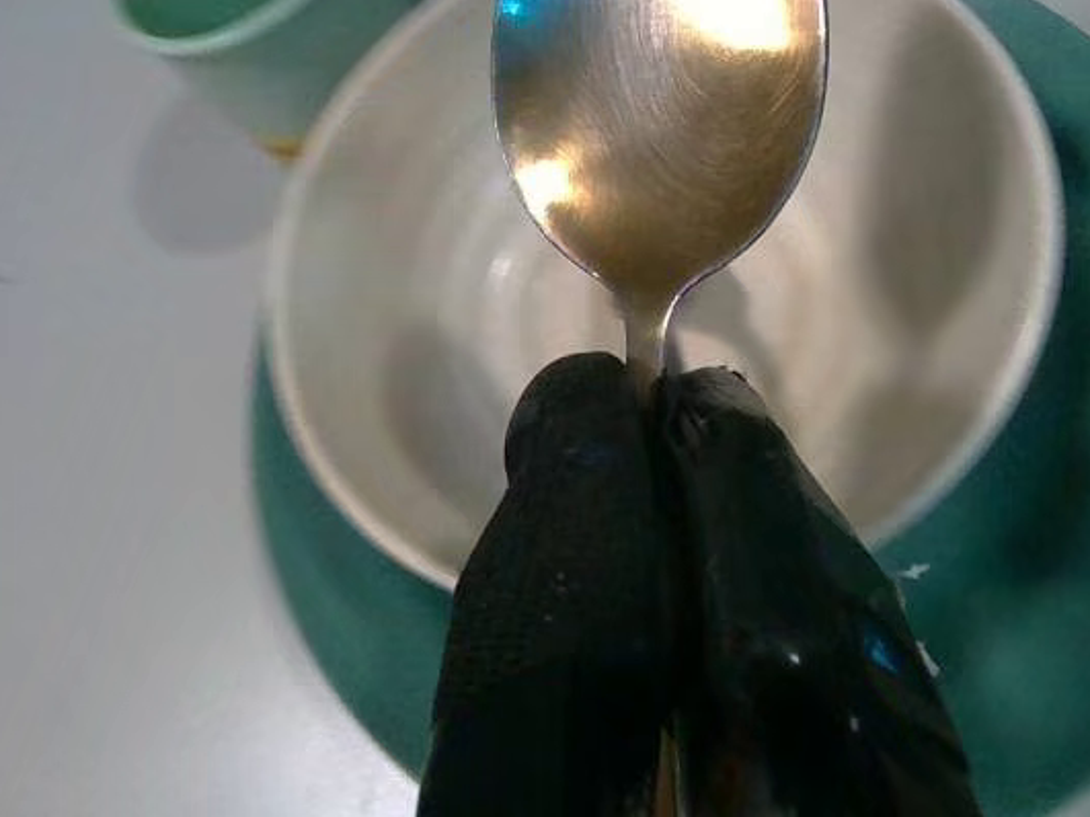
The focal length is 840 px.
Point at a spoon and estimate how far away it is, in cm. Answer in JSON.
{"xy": [662, 37], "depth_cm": 10.7}
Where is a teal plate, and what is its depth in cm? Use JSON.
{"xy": [1068, 602], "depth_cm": 16.9}
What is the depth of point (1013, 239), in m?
0.150
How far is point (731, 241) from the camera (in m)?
0.109
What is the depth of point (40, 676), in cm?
25.1
